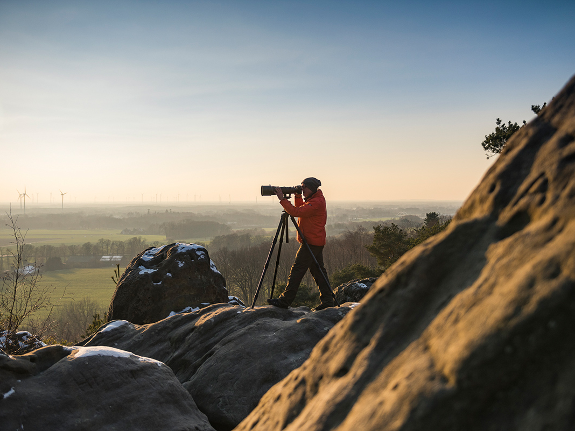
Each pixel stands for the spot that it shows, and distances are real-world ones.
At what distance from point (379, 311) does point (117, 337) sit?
8.43m

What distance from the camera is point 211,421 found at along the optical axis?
5.91 m

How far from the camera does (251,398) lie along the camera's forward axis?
592cm

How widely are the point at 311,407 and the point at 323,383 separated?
7.1 inches

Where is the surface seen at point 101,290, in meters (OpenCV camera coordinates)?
(-38.34, 15.49, 75.94)

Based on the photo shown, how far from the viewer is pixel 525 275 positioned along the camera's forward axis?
1.85m

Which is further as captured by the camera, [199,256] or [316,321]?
[199,256]

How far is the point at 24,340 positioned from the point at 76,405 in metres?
5.08

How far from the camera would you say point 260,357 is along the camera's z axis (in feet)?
21.0

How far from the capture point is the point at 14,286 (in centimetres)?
958

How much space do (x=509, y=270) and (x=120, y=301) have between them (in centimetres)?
1181

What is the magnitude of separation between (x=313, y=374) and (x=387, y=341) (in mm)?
723

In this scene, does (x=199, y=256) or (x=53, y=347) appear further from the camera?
(x=199, y=256)

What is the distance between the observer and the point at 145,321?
37.1 ft

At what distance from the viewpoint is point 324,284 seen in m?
8.34

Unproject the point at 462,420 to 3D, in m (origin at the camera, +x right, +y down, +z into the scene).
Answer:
(0.84, 0.99, 1.74)

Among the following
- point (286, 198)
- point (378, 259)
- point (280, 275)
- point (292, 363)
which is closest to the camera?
point (292, 363)

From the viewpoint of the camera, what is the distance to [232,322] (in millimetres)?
7914

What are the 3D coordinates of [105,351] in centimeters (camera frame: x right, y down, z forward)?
(-257, 193, 520)

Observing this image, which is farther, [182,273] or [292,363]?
[182,273]

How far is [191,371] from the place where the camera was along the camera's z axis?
712 centimetres

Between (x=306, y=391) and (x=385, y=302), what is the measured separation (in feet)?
2.97

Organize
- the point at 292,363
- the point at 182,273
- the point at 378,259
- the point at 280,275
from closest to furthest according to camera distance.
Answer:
1. the point at 292,363
2. the point at 182,273
3. the point at 378,259
4. the point at 280,275
